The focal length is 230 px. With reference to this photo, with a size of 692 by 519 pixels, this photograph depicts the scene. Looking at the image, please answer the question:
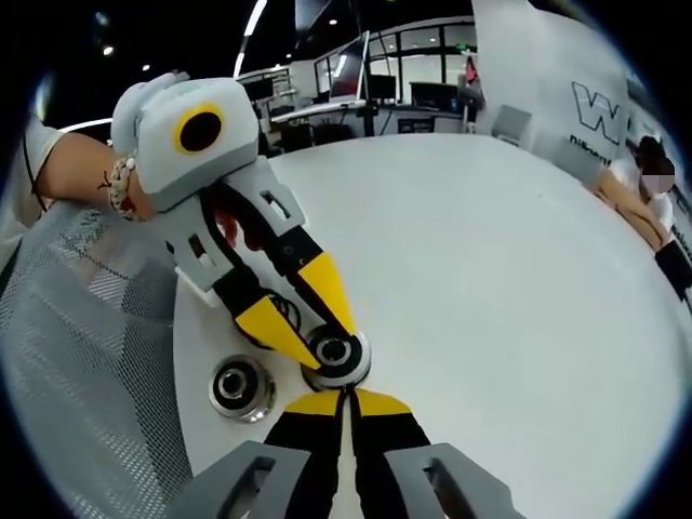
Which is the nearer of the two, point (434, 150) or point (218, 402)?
point (218, 402)

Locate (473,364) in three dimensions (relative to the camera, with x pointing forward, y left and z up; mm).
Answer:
(128, -83, -60)

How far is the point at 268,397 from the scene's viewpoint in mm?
114

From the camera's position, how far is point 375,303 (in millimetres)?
172

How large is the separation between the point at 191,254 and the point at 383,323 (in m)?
0.131

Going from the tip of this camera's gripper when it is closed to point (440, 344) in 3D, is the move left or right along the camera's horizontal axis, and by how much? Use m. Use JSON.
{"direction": "right", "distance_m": 0.059}

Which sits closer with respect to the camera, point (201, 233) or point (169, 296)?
point (201, 233)

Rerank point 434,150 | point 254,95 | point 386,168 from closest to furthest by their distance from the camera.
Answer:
point 386,168
point 434,150
point 254,95

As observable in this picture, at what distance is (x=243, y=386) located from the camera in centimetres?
10.9

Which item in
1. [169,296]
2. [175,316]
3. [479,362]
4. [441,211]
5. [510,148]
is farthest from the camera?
[510,148]

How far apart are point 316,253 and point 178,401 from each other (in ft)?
0.492

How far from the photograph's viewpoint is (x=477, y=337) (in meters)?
0.142

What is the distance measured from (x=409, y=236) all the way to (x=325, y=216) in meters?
0.101

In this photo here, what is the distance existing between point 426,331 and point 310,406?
0.097 metres

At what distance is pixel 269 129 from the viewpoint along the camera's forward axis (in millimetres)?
3109

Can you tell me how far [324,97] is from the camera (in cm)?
404.7

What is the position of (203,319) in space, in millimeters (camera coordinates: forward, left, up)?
(168, 126, -38)

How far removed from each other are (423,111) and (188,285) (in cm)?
228.8

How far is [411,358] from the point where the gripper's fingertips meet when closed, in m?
0.040

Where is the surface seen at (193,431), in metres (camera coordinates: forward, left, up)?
(0.100, 0.105, -0.105)

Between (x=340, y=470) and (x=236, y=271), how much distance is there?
0.123 m

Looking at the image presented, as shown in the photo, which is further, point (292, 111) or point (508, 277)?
point (292, 111)

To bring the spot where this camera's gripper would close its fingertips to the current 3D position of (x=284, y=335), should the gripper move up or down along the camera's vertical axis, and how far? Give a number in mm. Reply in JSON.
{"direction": "up", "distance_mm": 31}

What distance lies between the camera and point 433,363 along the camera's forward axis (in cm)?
13.3

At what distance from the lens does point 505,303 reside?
16.0 centimetres

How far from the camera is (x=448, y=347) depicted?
0.459 ft

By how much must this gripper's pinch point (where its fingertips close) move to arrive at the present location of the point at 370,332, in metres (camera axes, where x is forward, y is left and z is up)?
(0.029, -0.011, 0.022)
